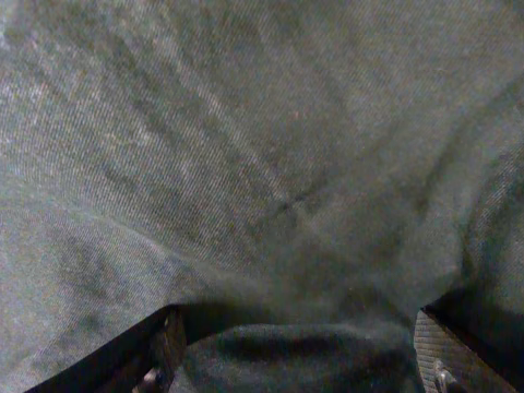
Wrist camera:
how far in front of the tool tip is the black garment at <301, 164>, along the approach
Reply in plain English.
0.9 centimetres in the pointing direction.
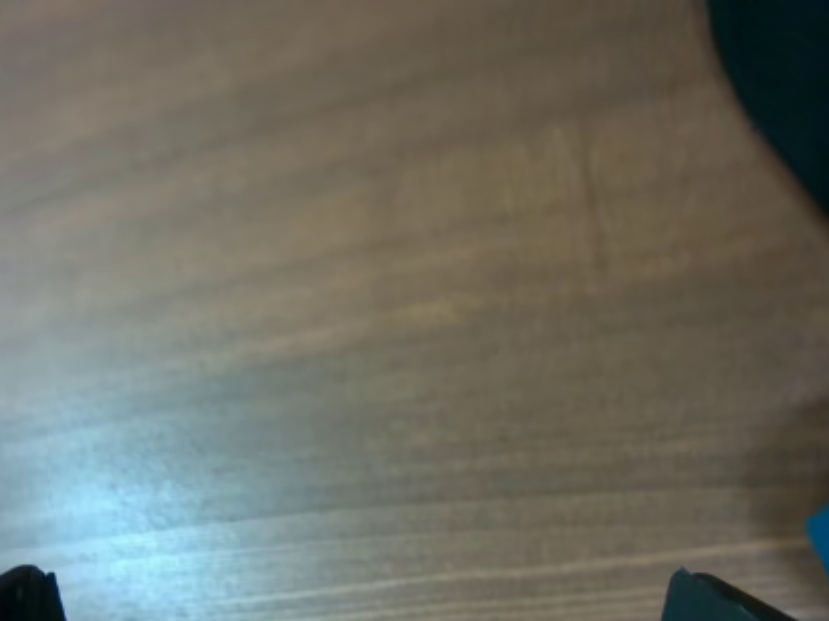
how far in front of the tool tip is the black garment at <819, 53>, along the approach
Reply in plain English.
25.5 centimetres in the pointing direction.
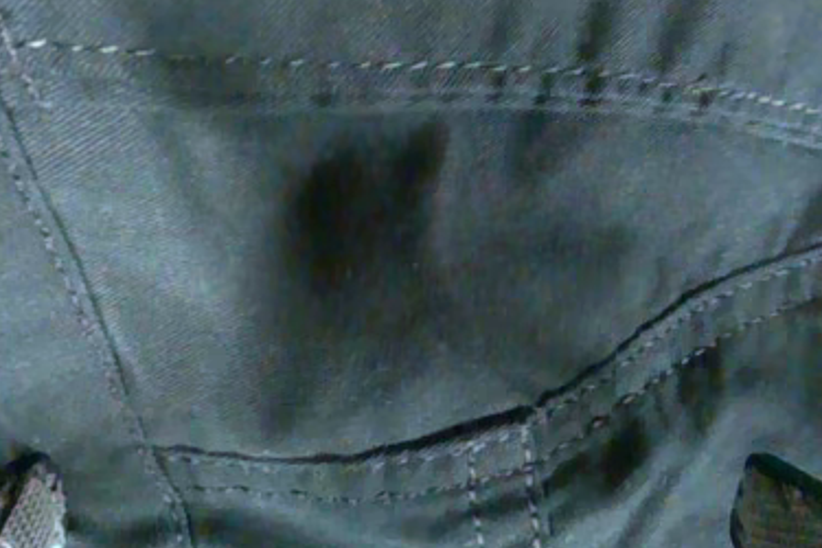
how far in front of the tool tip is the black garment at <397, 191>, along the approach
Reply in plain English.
1.9 centimetres in the pointing direction.
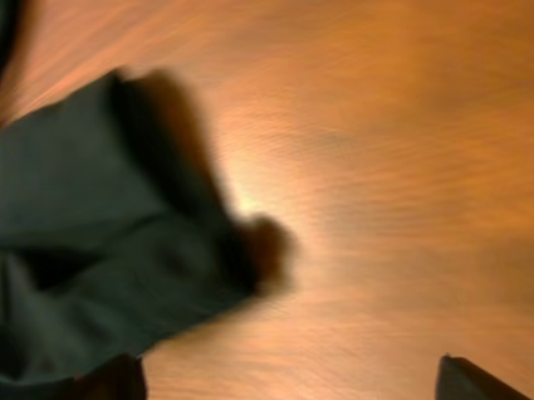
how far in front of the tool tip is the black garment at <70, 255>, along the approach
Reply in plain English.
14.8 centimetres in the pointing direction.
